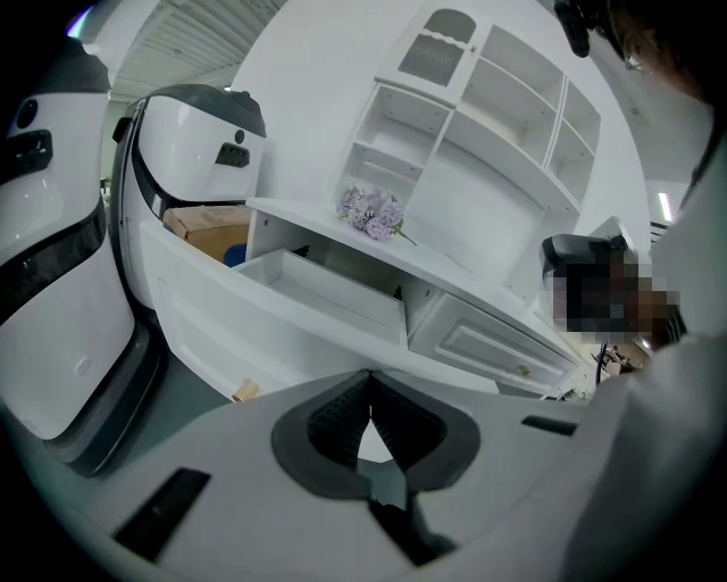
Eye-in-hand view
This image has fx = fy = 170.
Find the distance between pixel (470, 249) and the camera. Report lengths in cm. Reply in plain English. The distance from the camera to pixel (470, 249) comes out to 78.5 cm.
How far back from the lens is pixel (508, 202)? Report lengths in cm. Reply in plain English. In this image, the depth of pixel (508, 202) is roughly 66.1 cm.
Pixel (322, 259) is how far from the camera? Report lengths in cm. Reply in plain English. The z-distance from the camera to pixel (322, 259) is 78.0 cm.
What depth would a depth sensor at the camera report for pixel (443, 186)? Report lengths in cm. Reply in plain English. Pixel (443, 186) sits 69.8 cm from the camera.
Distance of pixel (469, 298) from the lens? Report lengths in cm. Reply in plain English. The depth of pixel (469, 298) is 26.8 cm.
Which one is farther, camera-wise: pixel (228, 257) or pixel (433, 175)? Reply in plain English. Of pixel (228, 257) and pixel (433, 175), the one sitting further away is pixel (433, 175).
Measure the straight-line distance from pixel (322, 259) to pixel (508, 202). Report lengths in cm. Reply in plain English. The vector from pixel (322, 259) to pixel (508, 202) has a length of 97.4 cm.
